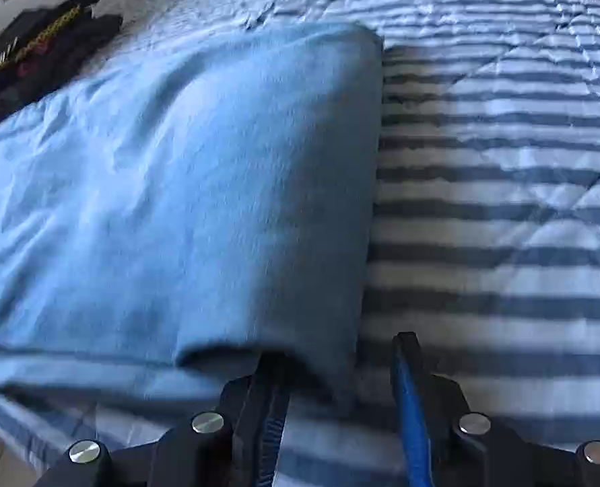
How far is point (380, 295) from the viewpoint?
0.136m

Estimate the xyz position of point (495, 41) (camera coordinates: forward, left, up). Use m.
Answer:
(0.219, -0.119, 0.127)

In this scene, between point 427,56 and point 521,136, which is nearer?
point 521,136

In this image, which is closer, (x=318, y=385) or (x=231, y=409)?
(x=231, y=409)

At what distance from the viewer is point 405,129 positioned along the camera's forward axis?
7.40 inches

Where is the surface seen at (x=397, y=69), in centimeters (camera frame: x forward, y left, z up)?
(22.8, -5.6, 10.3)

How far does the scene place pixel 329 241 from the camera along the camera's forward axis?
0.122 m

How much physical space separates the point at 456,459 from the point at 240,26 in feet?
1.347

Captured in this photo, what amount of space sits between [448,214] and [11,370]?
0.654 feet

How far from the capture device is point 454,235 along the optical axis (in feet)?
0.464

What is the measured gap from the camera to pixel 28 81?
46.3 cm

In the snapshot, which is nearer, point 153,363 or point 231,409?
point 231,409

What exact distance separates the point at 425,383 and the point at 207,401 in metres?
0.070

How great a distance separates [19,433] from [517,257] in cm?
21.0

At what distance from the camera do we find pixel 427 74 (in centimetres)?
21.5

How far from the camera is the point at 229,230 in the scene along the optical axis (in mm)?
123

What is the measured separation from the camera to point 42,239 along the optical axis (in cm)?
20.0
